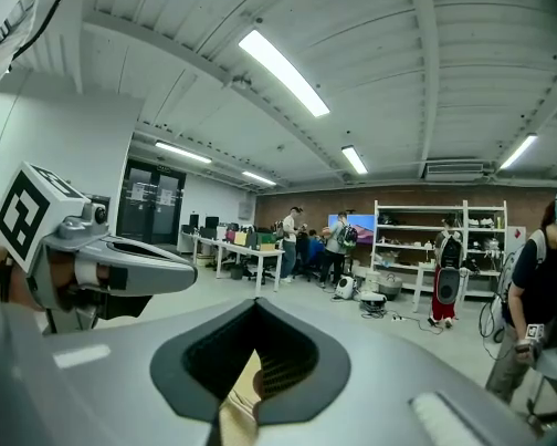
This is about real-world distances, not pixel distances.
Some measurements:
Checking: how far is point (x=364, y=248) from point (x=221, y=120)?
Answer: 4.23 m
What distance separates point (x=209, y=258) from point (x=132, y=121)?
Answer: 3.13 m
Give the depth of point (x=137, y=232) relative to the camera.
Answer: 3.54 m
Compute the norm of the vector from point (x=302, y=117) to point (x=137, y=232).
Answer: 4.68 m
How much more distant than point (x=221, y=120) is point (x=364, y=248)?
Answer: 1.66 m
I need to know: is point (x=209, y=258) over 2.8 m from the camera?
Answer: Yes
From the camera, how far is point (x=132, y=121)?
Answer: 1.65 m
